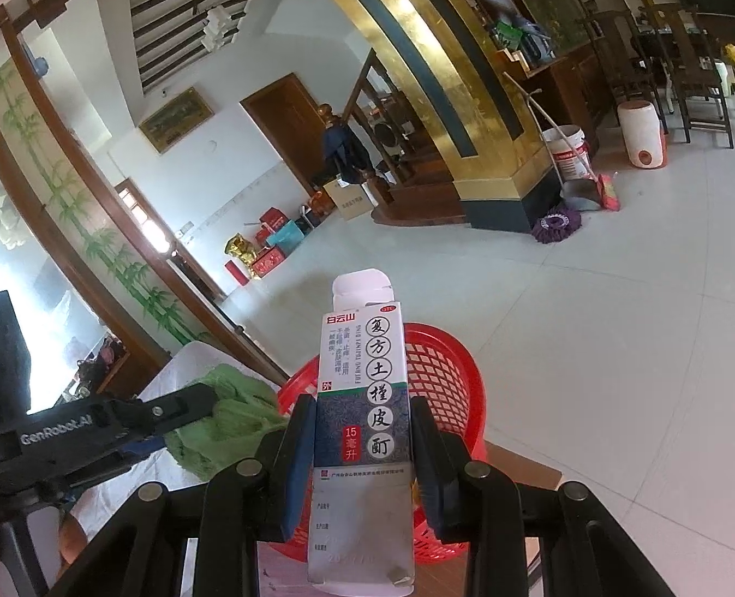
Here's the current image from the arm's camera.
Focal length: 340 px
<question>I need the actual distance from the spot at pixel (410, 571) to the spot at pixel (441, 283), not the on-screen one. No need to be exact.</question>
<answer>180 cm</answer>
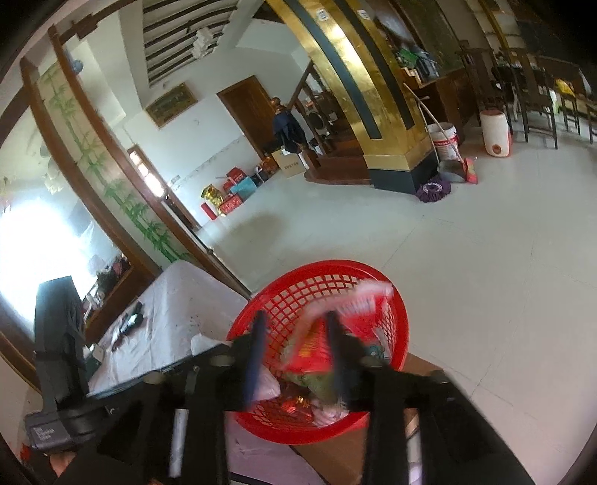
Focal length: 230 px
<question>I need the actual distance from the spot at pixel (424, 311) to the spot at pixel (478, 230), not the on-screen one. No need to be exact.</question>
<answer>66 cm</answer>
